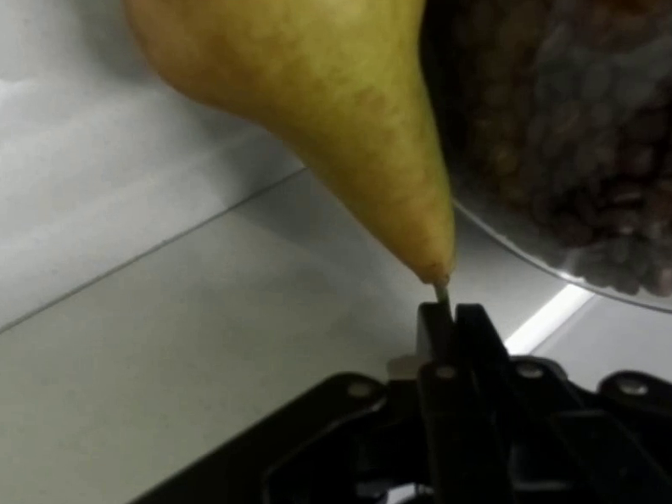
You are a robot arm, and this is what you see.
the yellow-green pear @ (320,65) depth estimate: 12 cm.
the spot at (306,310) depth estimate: 19 cm.
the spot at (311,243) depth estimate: 21 cm.
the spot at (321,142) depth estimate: 14 cm.
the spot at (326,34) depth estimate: 12 cm.
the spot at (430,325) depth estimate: 15 cm.
